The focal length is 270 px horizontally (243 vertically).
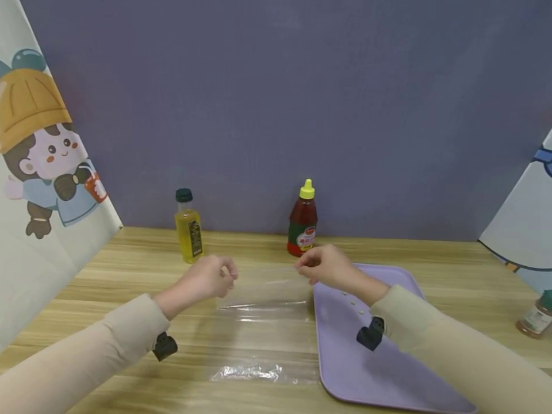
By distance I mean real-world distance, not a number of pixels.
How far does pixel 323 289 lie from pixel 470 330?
0.290 m

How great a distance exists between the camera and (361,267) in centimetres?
63.6

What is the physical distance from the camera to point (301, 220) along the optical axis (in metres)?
0.626

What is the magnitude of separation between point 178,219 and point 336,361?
41.5cm

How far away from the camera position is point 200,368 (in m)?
0.409

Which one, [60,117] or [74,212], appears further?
[74,212]

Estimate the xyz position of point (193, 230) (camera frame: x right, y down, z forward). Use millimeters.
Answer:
(-184, 58, 587)

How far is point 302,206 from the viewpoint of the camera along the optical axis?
2.012 feet

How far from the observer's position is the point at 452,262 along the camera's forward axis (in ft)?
2.229

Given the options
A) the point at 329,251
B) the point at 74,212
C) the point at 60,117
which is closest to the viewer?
the point at 329,251

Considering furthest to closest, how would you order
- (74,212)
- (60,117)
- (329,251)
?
1. (74,212)
2. (60,117)
3. (329,251)

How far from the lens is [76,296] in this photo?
0.520 metres

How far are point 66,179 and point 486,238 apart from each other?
104.3cm

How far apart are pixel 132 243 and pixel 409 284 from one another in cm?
66.8

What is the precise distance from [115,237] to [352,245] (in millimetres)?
647

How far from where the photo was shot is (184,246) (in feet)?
1.963

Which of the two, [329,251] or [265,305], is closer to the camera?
[329,251]

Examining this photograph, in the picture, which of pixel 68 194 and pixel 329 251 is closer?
pixel 329 251

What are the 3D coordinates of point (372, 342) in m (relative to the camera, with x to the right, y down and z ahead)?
(0.135, 0.211, 0.386)

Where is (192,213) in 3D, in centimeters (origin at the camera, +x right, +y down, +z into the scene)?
(-18.2, 1.6, 57.1)

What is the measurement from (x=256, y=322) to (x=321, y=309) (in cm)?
12.8

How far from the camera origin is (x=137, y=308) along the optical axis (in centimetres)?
31.1

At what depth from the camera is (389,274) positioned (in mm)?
613
